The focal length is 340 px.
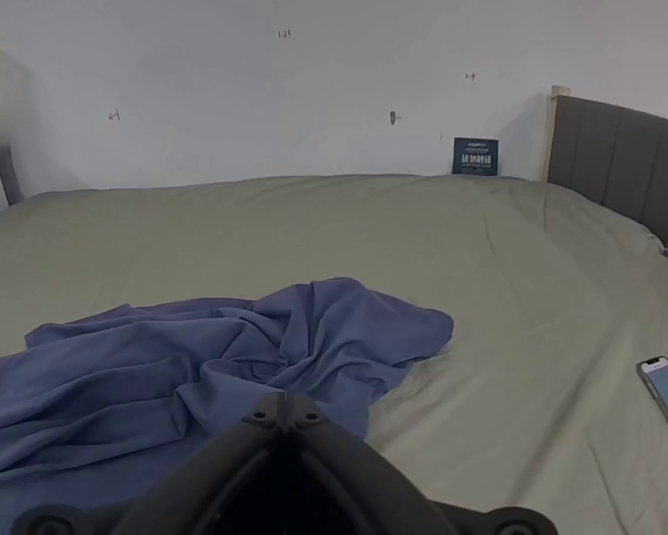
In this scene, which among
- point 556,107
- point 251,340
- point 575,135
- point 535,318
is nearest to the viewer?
point 251,340

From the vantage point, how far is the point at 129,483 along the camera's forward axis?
0.678ft

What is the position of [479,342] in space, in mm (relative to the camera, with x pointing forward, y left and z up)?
(387, -179, -92)

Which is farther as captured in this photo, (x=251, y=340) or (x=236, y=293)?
(x=236, y=293)

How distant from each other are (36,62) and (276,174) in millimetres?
1106

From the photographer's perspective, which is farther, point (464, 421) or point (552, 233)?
point (552, 233)

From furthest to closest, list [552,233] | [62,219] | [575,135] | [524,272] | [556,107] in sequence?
[556,107]
[575,135]
[62,219]
[552,233]
[524,272]

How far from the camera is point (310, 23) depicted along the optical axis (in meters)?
0.86

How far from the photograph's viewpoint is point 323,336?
34.4 centimetres

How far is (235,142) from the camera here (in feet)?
3.41

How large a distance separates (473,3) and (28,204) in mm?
1719

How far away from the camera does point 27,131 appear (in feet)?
3.02

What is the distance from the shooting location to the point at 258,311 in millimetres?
372

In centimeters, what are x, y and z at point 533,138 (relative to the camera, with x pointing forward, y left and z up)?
(106.6, -75.6, 45.9)

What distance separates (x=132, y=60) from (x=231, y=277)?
3.109 feet

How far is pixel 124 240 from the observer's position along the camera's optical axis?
0.63 meters

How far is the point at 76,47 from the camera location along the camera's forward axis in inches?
31.22

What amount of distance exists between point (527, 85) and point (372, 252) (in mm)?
963

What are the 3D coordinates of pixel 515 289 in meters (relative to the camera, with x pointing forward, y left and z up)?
(0.478, -0.282, -0.036)

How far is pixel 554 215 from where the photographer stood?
2.359 ft

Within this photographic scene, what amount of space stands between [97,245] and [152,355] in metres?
0.46

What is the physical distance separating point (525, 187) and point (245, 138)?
909 mm

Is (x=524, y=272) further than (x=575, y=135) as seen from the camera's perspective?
No
